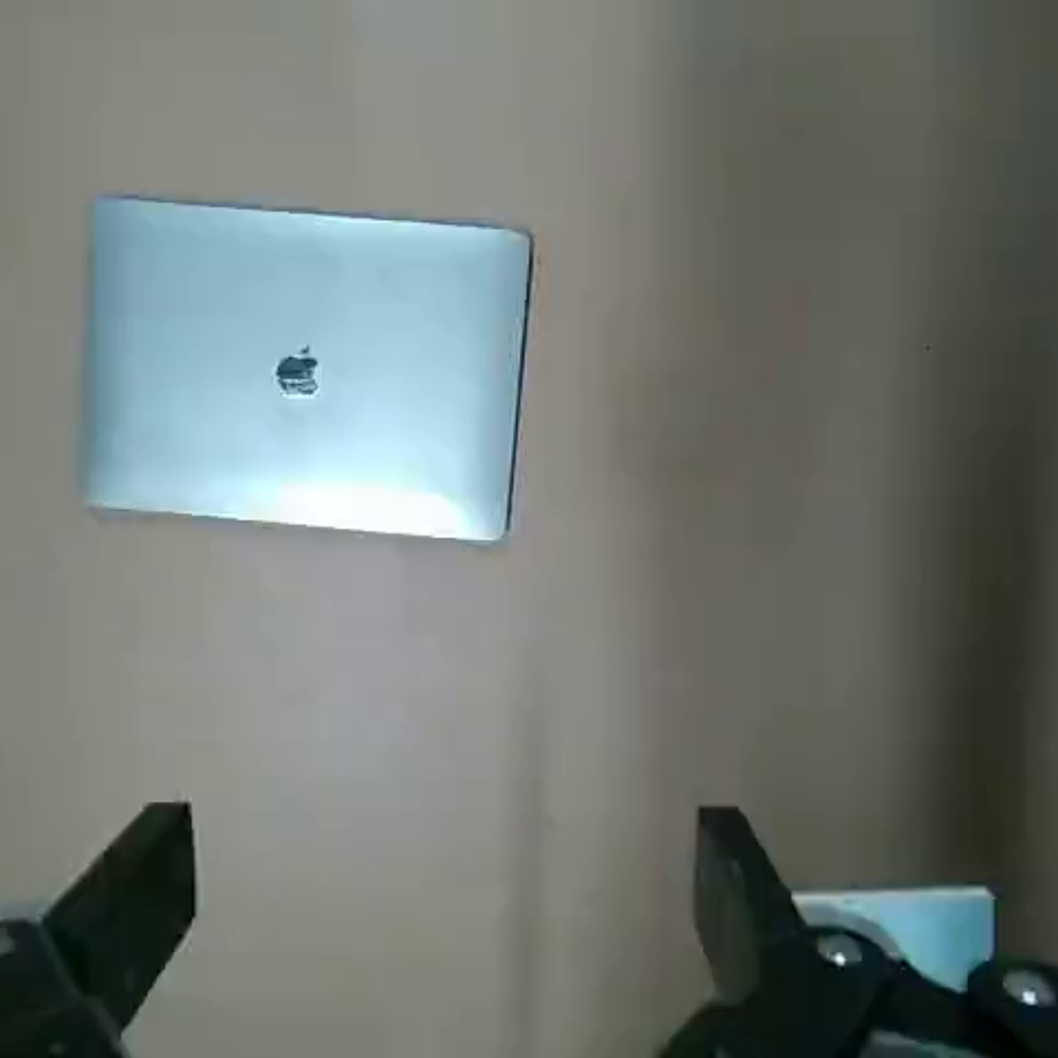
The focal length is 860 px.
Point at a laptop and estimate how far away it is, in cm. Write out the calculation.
Position in the image: (298, 369)
Edge pixels: (86, 349), (519, 387)
Size in the image = √((519 − 86)² + (387 − 349)²) = 435 px
True size ≈ 30.5 cm
Distance from the camera = focal length × true size ÷ size in the image = 860 × 30.5 ÷ 435 = 60.3 cm
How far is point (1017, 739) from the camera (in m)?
0.616
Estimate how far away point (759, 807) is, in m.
0.627
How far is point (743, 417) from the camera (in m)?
0.595
